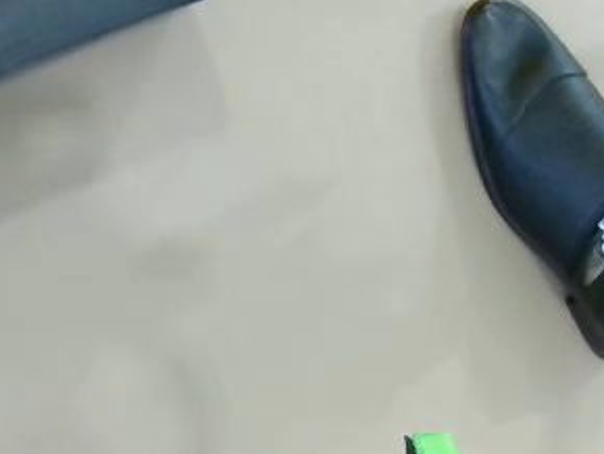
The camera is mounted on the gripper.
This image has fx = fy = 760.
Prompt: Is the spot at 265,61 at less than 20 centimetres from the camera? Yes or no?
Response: No.

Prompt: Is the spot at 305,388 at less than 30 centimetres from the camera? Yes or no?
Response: No.

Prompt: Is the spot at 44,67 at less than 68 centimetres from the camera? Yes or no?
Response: Yes.

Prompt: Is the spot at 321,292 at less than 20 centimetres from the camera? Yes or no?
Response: No.

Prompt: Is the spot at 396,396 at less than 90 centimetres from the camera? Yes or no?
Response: Yes.

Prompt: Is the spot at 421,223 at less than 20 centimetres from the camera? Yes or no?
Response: No.

